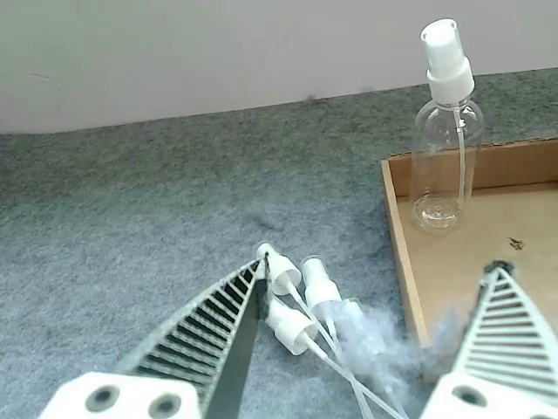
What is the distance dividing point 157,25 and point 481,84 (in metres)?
0.34

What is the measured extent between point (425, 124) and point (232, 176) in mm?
192

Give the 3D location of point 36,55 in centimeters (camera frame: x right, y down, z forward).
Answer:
(-26.5, -16.8, 43.2)

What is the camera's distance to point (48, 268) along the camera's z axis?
1.104ft

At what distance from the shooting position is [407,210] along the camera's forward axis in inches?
12.01

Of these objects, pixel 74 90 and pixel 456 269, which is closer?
pixel 456 269

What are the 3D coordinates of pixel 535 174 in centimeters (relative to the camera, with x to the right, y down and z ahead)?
(19.0, -2.6, 29.2)

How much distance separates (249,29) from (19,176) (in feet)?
0.99

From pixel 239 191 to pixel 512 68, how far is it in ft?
1.01

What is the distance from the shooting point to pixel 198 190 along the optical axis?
37.1cm

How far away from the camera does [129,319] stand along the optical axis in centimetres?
28.4

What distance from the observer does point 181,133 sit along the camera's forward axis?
44.6 centimetres

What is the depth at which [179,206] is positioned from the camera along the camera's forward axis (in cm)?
36.1

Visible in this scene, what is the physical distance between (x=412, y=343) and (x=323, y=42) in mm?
306

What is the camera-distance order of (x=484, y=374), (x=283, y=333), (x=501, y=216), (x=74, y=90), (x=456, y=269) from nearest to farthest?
(x=484, y=374), (x=283, y=333), (x=456, y=269), (x=501, y=216), (x=74, y=90)

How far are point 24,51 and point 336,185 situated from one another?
0.37 meters

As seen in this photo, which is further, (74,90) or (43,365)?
(74,90)

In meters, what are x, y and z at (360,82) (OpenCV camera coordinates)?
(0.089, -0.137, 0.427)

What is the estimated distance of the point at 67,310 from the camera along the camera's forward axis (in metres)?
0.30

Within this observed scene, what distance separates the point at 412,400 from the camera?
0.681 ft

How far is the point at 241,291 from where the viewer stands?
120 millimetres

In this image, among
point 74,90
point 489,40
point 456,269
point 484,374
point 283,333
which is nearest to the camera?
point 484,374

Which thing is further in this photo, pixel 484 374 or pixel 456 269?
pixel 456 269
